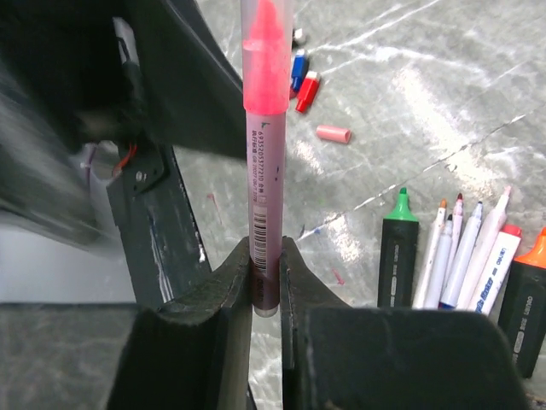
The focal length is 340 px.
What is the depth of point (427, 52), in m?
0.286
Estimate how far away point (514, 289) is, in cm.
22.3
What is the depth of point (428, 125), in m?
0.277
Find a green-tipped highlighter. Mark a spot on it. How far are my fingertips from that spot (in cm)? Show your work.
Where the fingertips would meet: pixel (267, 245), depth ≈ 14.9 cm
Green-tipped highlighter: pixel (401, 224), depth ≈ 26.2 cm
Forward = object depth - fingertip depth = 26.2 - 14.9 = 11.3 cm
Right of the fingertips ≈ 10.1 cm
Down from the fingertips ≈ -0.2 cm
Total distance = √(forward² + right² + down²) = √(11.3² + 10.1² + (-0.2)²) = 15.2 cm
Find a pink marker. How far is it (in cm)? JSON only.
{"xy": [266, 19], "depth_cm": 7.6}
